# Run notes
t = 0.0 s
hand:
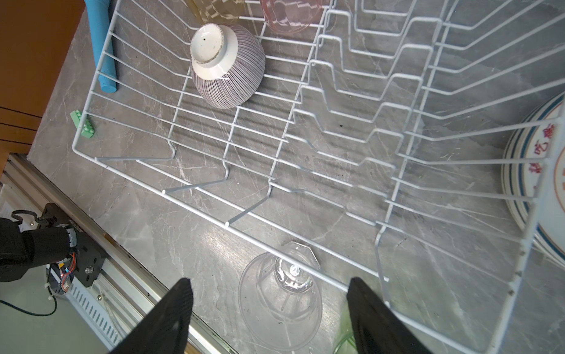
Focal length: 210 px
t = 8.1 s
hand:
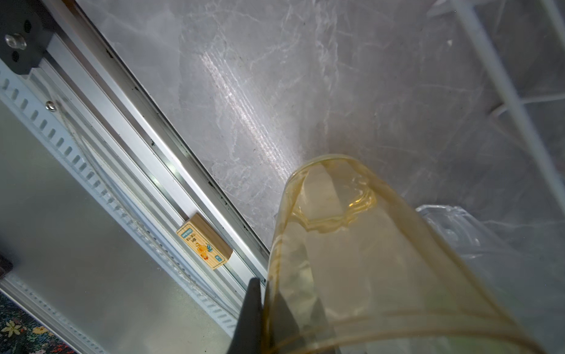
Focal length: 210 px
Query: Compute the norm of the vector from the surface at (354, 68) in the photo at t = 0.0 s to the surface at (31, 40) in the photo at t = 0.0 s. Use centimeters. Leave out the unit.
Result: 69.0
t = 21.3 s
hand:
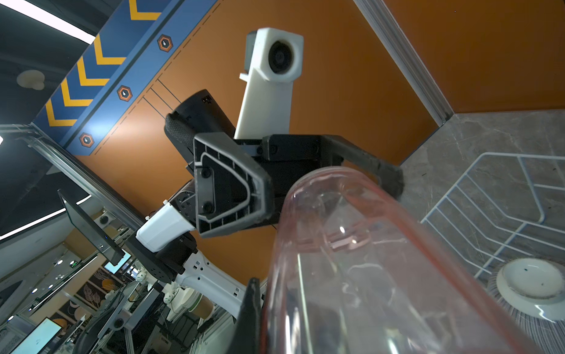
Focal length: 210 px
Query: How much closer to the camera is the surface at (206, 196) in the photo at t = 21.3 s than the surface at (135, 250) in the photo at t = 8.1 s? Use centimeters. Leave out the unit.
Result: 13.4
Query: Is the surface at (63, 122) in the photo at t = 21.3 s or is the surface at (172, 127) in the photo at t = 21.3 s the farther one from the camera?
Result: surface at (63, 122) in the photo at t = 21.3 s
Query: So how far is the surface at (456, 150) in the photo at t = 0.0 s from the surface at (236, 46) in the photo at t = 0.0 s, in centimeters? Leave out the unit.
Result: 28.7
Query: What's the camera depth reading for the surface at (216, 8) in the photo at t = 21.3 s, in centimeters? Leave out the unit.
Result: 59.3
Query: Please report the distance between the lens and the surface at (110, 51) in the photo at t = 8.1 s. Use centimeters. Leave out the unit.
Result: 16.9
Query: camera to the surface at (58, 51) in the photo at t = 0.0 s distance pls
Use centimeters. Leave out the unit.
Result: 45.8
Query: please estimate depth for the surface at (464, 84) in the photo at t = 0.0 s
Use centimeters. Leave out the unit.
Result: 24.9
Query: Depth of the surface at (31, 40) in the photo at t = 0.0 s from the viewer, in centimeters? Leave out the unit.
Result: 42.3
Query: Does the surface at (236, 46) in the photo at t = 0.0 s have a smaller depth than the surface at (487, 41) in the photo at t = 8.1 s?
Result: No.
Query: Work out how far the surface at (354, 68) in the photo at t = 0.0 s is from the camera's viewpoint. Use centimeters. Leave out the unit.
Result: 28.2
